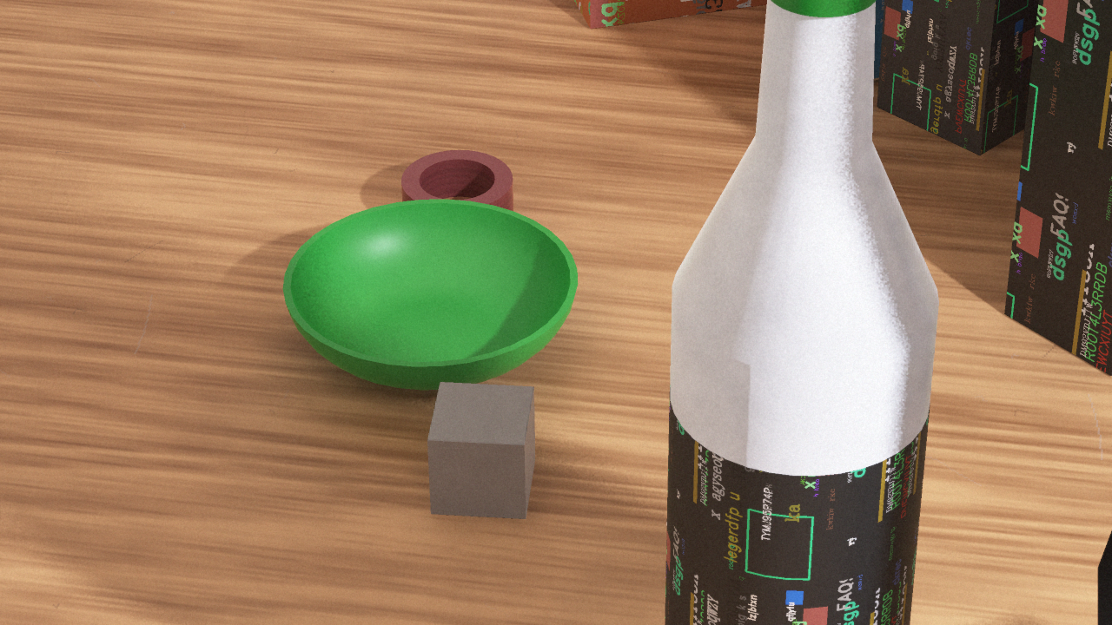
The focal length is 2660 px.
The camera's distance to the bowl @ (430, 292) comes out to 108 cm.
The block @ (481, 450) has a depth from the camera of 95 cm.
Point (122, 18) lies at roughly 127 cm from the camera.
